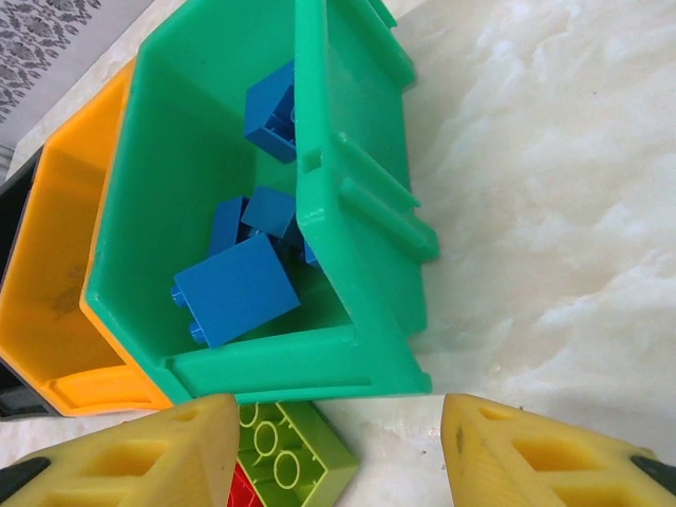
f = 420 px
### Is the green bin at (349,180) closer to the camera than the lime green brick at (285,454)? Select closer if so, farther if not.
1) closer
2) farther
1

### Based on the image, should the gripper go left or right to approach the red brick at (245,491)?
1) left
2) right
1

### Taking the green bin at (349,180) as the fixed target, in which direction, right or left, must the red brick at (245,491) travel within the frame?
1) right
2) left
1

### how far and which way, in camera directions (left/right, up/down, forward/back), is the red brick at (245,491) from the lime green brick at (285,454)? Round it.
2 centimeters to the left, 2 centimeters down and 1 centimeter forward

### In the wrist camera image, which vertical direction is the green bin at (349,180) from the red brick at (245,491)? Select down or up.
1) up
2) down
1

